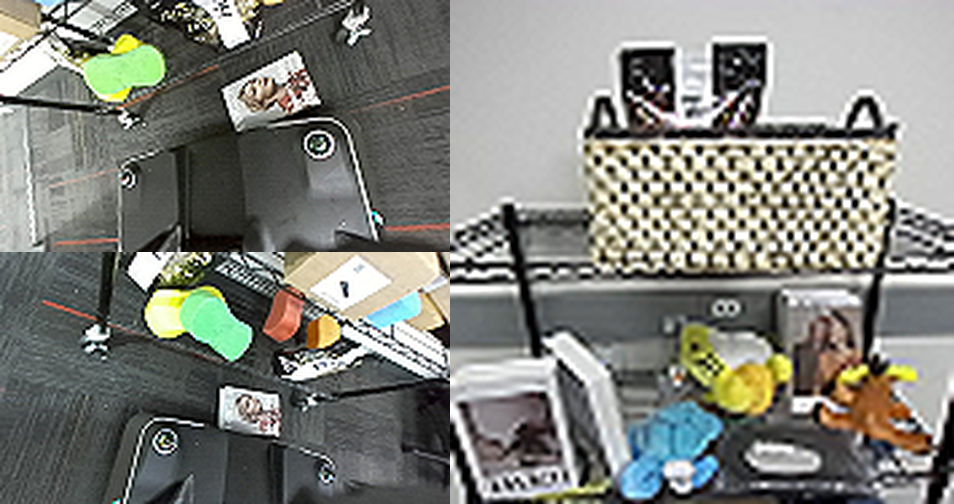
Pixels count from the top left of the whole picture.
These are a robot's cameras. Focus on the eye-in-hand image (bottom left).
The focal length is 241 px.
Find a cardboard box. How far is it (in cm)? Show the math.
Pixel: (341, 274)
Endpoints: (290, 285), (424, 285)
Size in the image = 424 - 290 = 134 px
Real size ~ 18.6 cm
Distance from the camera = focal length * real size / size in the image = 241 * 18.6 / 134 = 33.5 cm
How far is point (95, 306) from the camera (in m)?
0.80
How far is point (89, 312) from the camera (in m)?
0.79
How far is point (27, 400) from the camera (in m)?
0.67
